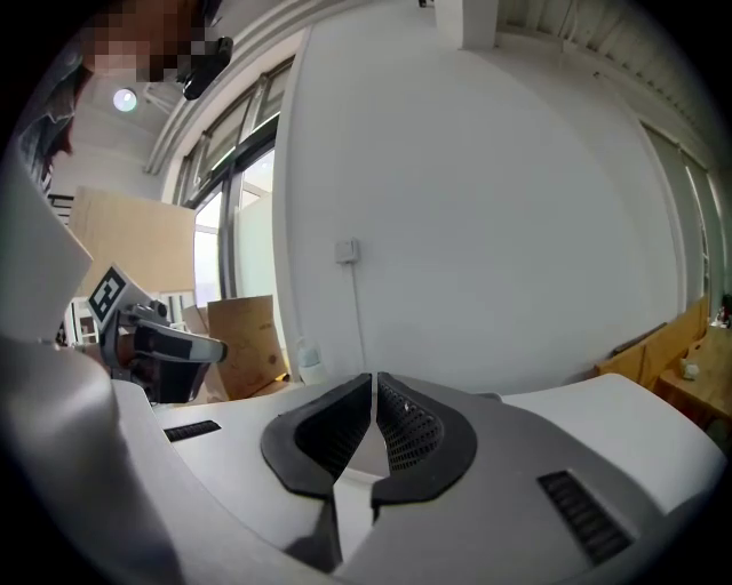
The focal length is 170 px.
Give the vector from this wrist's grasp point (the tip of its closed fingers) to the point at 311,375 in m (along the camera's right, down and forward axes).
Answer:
(-0.187, 0.216, 0.394)

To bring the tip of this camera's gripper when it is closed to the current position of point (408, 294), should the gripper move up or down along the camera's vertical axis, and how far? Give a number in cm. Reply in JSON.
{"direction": "up", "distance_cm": 4.2}

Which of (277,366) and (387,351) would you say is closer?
(387,351)

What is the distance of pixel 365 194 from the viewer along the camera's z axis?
0.610m

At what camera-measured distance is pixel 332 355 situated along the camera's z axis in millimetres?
696

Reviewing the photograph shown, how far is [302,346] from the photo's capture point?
1.717 feet

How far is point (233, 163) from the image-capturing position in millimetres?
1259

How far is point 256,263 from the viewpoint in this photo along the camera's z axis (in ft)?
4.161

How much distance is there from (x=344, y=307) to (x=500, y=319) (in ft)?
1.830

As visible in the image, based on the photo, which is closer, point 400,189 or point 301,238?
point 400,189

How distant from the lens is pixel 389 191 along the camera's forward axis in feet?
1.907

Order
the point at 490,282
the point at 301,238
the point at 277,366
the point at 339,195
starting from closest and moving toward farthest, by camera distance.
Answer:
1. the point at 490,282
2. the point at 339,195
3. the point at 301,238
4. the point at 277,366

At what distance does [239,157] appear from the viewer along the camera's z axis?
1.239m

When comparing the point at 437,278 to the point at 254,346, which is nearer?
the point at 437,278

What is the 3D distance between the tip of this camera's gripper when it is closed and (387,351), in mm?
544

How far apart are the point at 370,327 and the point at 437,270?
12.44 inches

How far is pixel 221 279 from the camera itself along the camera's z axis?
131.1 centimetres

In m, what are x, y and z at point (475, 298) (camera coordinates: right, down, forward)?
(0.334, 0.026, 0.516)

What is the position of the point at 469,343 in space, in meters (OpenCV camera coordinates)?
(0.326, 0.177, 0.526)

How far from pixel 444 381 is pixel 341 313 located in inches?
18.19

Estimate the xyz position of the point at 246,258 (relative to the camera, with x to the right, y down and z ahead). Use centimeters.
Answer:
(-111.7, -28.5, 131.8)

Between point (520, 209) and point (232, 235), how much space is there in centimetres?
205.6

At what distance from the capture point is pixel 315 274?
0.699 meters

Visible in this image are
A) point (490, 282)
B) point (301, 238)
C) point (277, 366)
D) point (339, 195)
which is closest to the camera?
point (490, 282)

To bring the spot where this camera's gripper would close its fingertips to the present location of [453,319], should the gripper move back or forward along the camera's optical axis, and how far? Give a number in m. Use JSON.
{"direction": "forward", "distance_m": 0.435}

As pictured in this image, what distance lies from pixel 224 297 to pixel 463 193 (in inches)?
74.58

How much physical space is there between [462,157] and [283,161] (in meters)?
0.843
